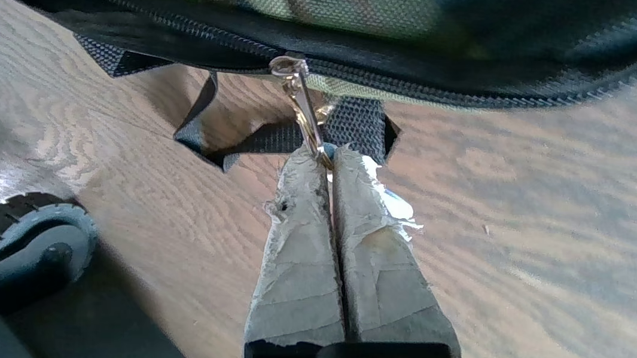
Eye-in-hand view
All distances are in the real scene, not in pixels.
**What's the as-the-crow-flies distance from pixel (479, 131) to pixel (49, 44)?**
43.1 centimeters

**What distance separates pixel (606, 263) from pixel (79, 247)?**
57.2 centimeters

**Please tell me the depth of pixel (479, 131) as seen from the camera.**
25.3 centimeters

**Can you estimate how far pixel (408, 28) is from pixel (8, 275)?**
52.5 centimeters

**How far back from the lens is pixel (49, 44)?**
39.4 centimeters

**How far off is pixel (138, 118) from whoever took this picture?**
38.4 centimeters

